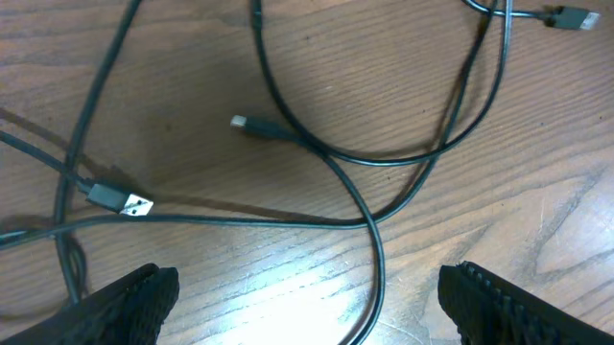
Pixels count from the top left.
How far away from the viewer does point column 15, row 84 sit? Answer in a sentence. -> The depth of point column 15, row 84 is 17 cm.
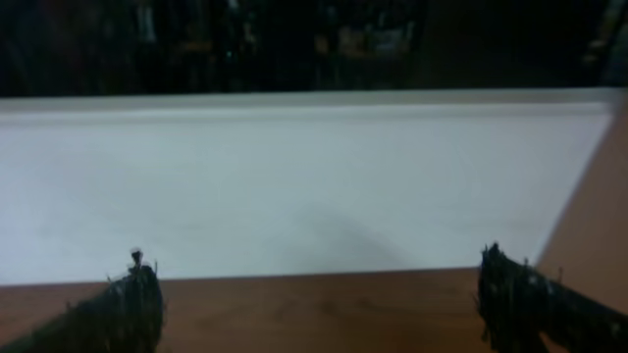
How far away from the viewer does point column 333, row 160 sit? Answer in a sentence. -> The depth of point column 333, row 160 is 54 cm.
